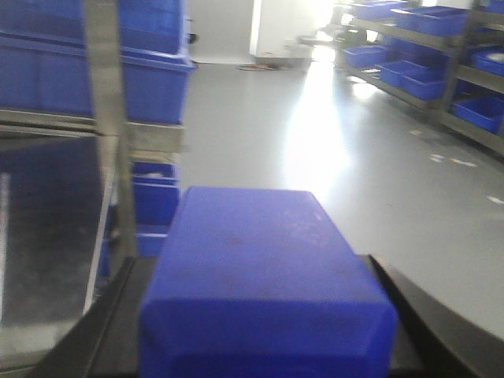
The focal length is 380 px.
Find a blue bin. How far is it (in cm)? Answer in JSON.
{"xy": [260, 291], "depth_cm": 7.1}
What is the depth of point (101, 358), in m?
0.073
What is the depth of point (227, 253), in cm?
8.3
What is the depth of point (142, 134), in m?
0.863
